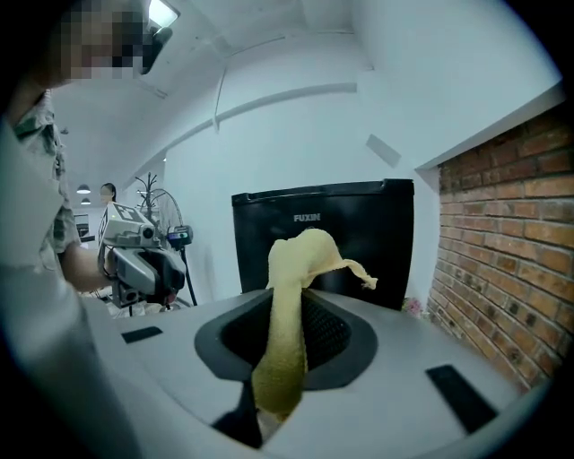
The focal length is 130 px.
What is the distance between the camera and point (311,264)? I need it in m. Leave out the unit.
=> 0.117
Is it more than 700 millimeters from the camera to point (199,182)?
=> yes
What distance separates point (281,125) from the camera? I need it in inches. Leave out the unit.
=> 35.6
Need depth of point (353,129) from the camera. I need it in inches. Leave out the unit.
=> 30.2
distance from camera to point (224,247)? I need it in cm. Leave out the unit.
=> 111.6
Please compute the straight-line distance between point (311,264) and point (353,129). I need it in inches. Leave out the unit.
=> 41.1
